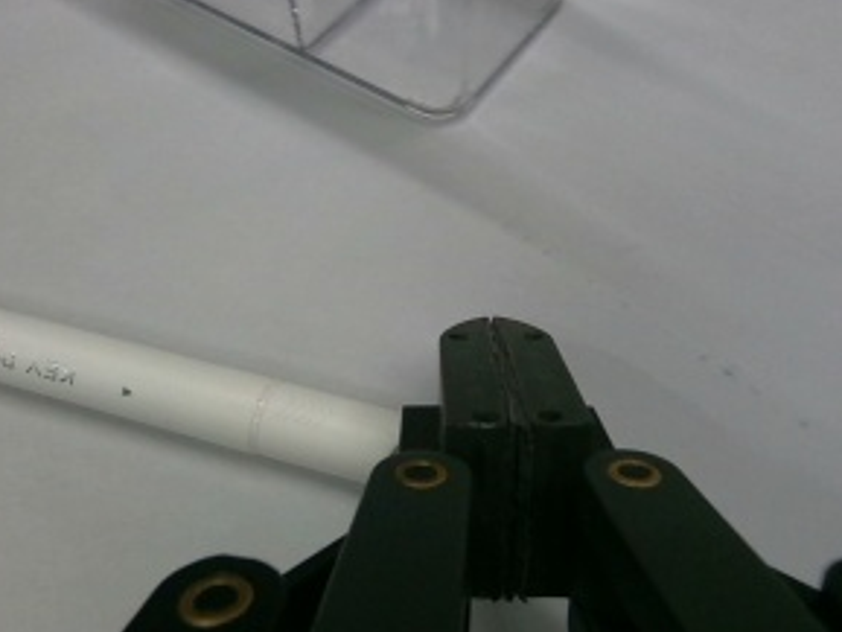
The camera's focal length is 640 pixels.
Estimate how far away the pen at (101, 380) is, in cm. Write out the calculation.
Physical span ≈ 1.3 cm
Opposite edges: (94, 410), (112, 339)
Span in the image = sqrt((112 - 94)^2 + (410 - 339)^2) = 73 px
Distance from the camera = focal length * physical span / span in the image = 640 * 1.3 / 73 = 11.4 cm
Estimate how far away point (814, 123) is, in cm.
14.7
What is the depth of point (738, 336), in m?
0.121
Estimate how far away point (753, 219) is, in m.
0.134
